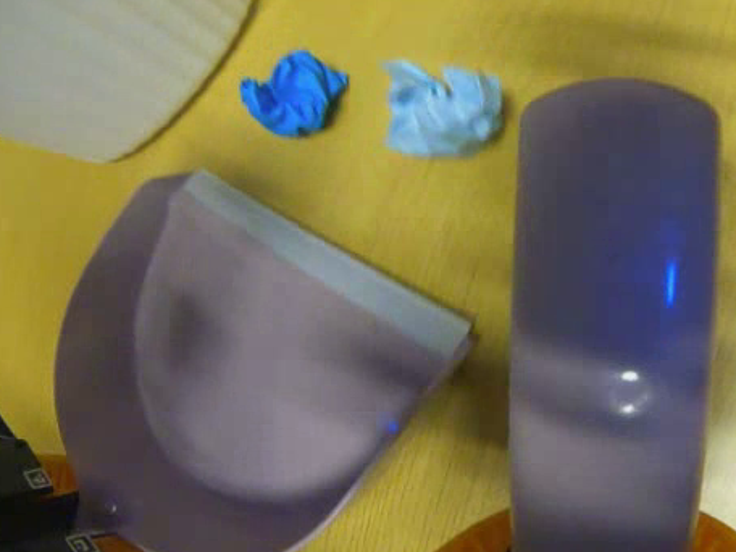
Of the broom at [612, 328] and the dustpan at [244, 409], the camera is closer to the broom.
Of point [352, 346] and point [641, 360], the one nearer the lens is point [641, 360].
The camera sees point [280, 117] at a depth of 223 millimeters.
